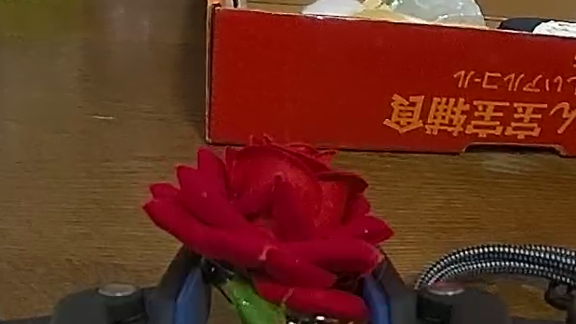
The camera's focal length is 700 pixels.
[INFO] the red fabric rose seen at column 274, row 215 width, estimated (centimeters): 4
